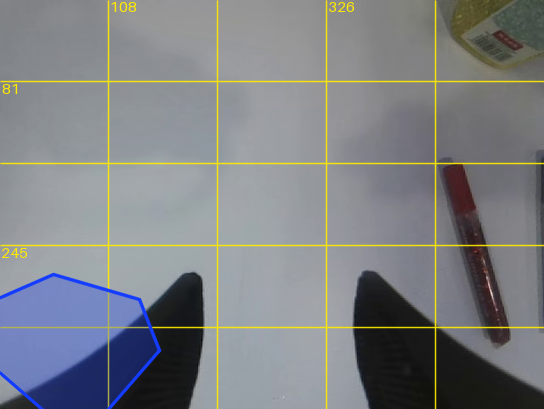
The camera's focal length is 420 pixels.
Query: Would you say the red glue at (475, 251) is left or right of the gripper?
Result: right
